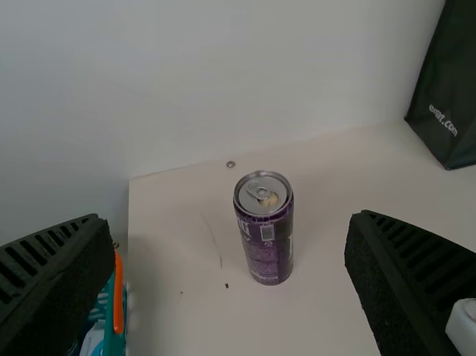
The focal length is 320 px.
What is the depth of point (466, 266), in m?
0.081
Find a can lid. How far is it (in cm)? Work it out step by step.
Location: (262, 194)
Endpoints: (238, 195), (287, 195)
Size in pixels = 287 − 238 = 49 px
True size ≈ 4.5 cm
Depth = focal length × true size ÷ size in pixels = 320 × 4.5 ÷ 49 = 29.4 cm
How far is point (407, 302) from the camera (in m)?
0.075
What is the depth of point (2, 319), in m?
0.069
